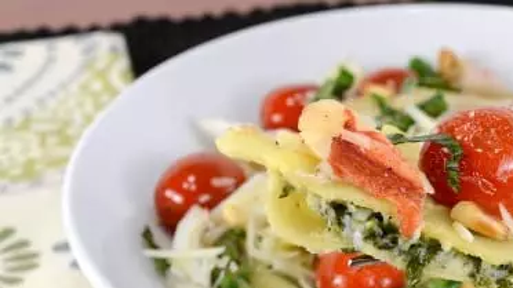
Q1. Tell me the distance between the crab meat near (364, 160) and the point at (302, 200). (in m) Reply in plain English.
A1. The real-world distance between the crab meat near (364, 160) and the point at (302, 200) is approximately 0.018 meters.

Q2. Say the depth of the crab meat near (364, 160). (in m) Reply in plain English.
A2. The camera sees the crab meat near (364, 160) at a depth of 0.243 meters.

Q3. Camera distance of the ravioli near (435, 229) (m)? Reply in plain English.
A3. The depth of the ravioli near (435, 229) is 0.248 meters.

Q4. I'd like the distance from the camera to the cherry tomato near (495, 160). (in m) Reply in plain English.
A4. Along the camera's viewing axis, the cherry tomato near (495, 160) is 0.256 meters out.

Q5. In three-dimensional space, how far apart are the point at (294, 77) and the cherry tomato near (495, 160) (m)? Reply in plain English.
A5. The distance of the point at (294, 77) from the cherry tomato near (495, 160) is about 0.112 meters.

